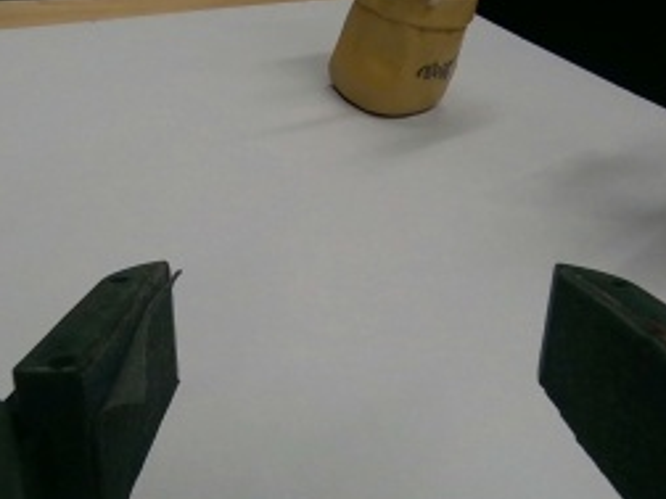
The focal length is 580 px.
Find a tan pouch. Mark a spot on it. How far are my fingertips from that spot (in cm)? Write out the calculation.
Where the fingertips would meet: pixel (353, 313), depth ≈ 11.4 cm
Tan pouch: pixel (392, 67), depth ≈ 35.6 cm
Forward = object depth - fingertip depth = 35.6 - 11.4 = 24.2 cm
Right of the fingertips ≈ 4.5 cm
Down from the fingertips ≈ -13.7 cm
Distance = √(forward² + right² + down²) = √(24.2² + 4.5² + (-13.7)²) = 28.2 cm
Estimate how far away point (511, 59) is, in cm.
52.3
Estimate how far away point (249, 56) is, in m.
0.414
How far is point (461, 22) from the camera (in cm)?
35.6
